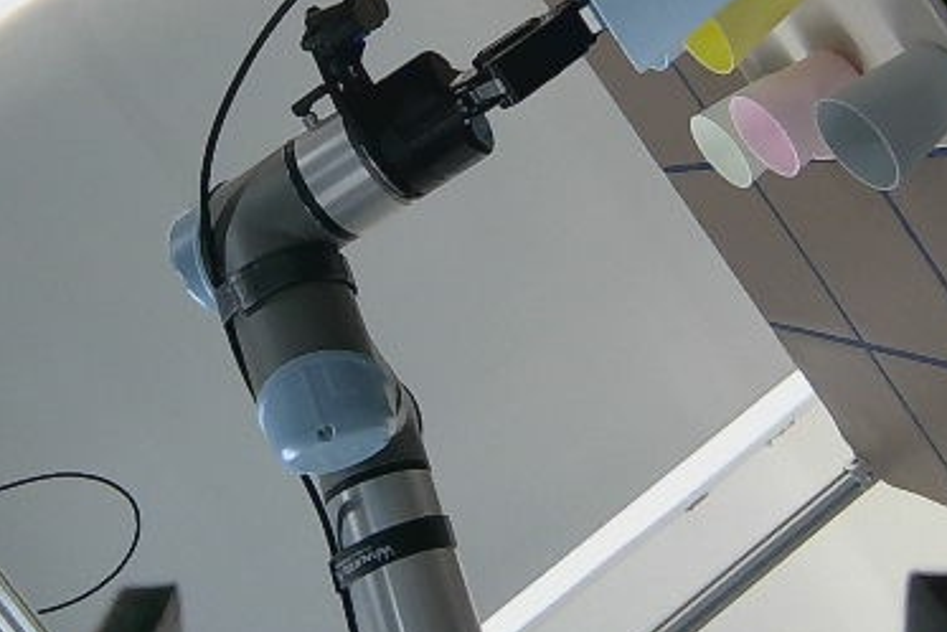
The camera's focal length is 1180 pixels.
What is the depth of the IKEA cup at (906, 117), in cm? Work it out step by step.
Physical size ≈ 6.4 cm
Edges: (865, 76), (935, 146)
Apparent size = √((935 − 865)² + (146 − 76)²) = 99 px
Depth = focal length × physical size ÷ apparent size = 1180 × 6.4 ÷ 99 = 76.3 cm
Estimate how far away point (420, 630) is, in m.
0.706
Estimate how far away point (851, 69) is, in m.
0.907
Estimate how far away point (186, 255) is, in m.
0.758
